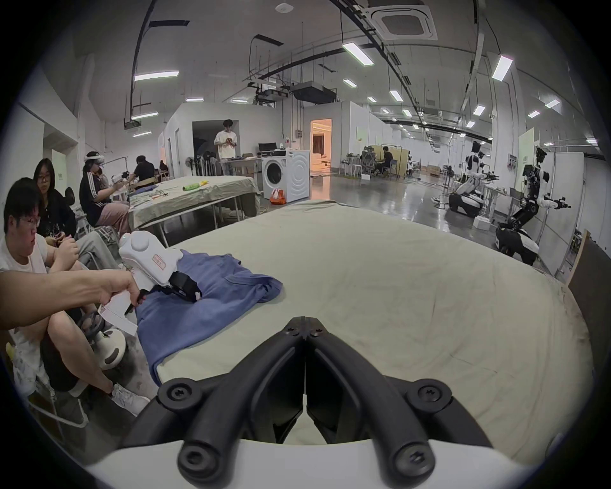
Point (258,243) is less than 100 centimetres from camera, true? Yes.
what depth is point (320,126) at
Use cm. Depth: 689 centimetres.
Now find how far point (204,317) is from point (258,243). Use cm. Estimated: 38 centimetres.
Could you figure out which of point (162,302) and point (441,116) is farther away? That's point (441,116).
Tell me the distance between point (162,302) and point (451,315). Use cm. Straight line: 67 centimetres.
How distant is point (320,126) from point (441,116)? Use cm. Around 539 centimetres, point to point.
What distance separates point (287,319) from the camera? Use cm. Looks like 35 centimetres.
